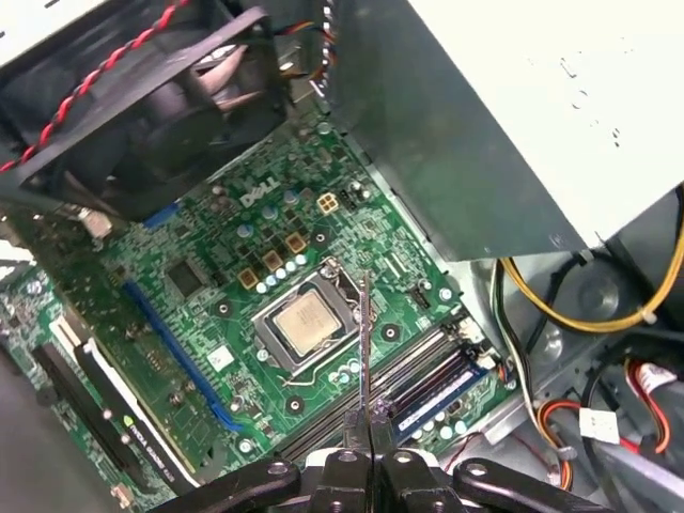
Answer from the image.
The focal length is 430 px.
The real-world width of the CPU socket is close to 0.066 m.
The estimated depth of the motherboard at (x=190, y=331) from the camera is 0.263 m.
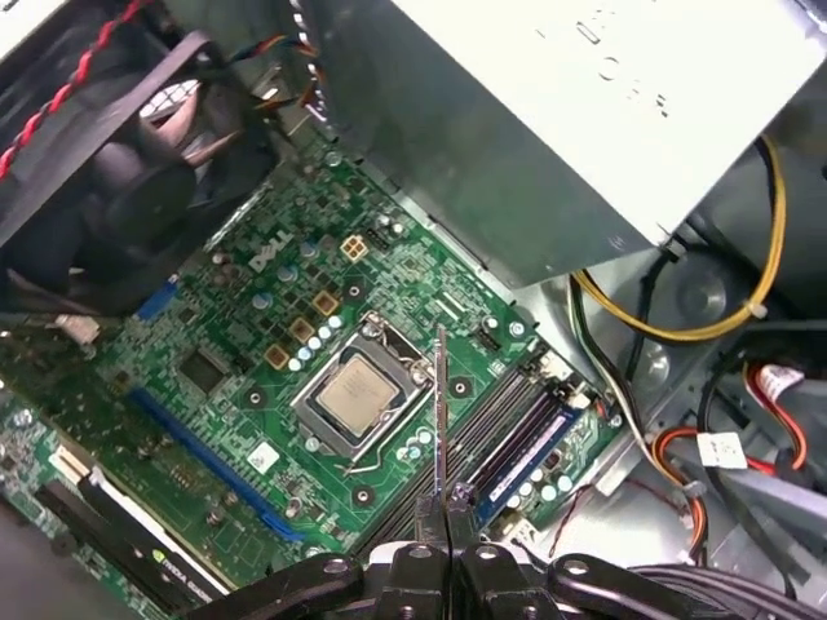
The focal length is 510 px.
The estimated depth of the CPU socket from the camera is 0.261 m.
